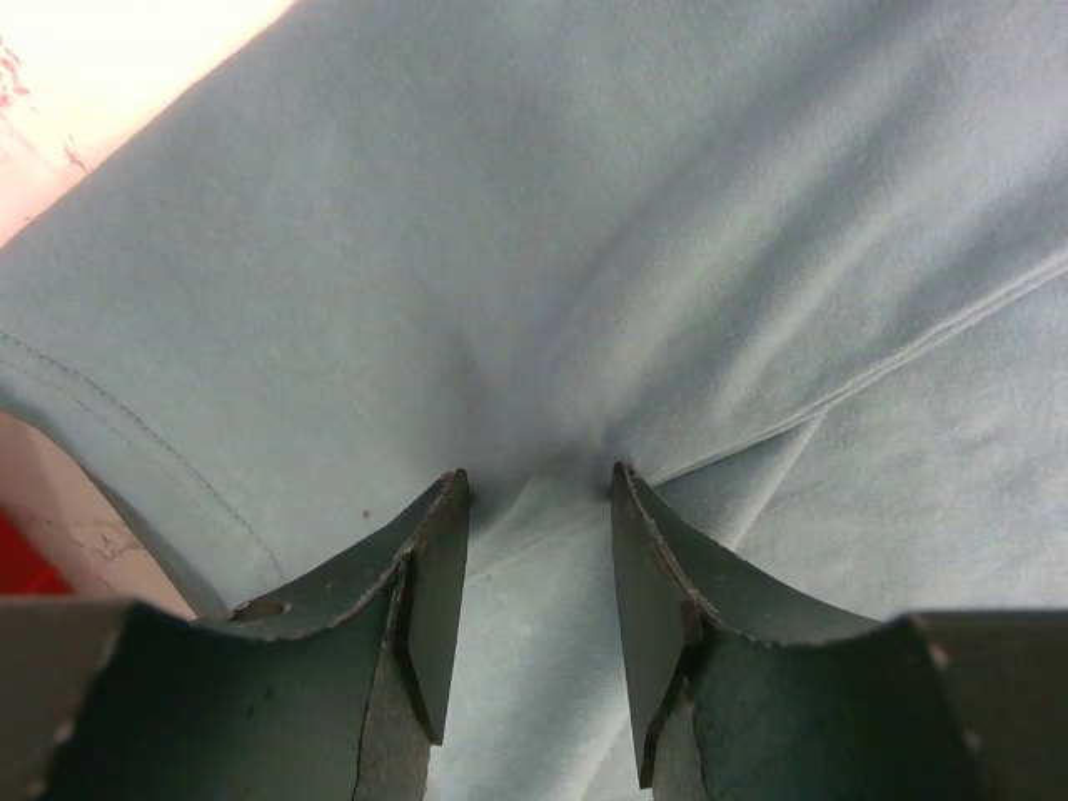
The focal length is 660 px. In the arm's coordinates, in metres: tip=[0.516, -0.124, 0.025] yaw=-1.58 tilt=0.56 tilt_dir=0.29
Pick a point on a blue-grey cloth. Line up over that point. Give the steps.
Blue-grey cloth: pixel (736, 249)
Going straight down, the gripper lands at: (538, 479)
Gap right in the picture ≈ 0.040 m
Gap up in the picture ≈ 0.052 m
Picture right, in the arm's axes = (cos(yaw), sin(yaw)) = (cos(-1.58), sin(-1.58)) = (-0.009, -1.000)
Picture up, in the arm's axes = (-sin(yaw), cos(yaw)) = (1.000, -0.009)
Move = gap right * picture right + gap up * picture up = 0.040 * (-0.009, -1.000) + 0.052 * (1.000, -0.009) = (0.052, -0.040) m
Target = tip + move = (0.516, -0.124) + (0.052, -0.040) = (0.568, -0.164) m
Length of the move = sqrt(0.052^2 + (-0.040)^2) = 0.066 m
Lined up before moving (within 0.02 m)? 0.066 >= 0.02, so no
